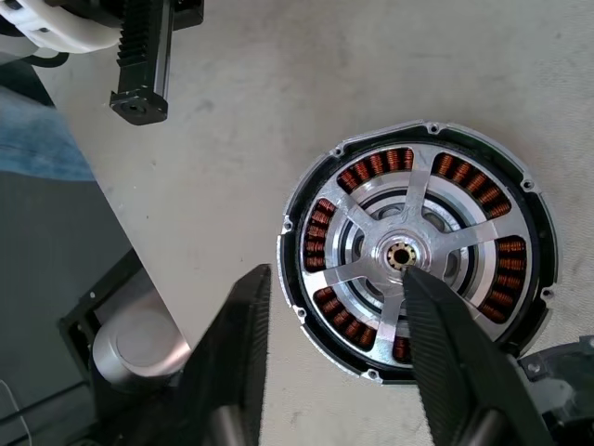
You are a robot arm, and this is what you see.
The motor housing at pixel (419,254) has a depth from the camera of 4.4 inches.
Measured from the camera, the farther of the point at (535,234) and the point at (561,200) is the point at (561,200).
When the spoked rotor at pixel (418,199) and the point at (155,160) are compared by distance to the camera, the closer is the spoked rotor at pixel (418,199).
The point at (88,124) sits 9.5 inches from the camera.
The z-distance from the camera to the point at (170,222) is 8.5 inches.
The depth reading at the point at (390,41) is 6.5 inches.
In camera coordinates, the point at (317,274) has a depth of 5.3 inches.
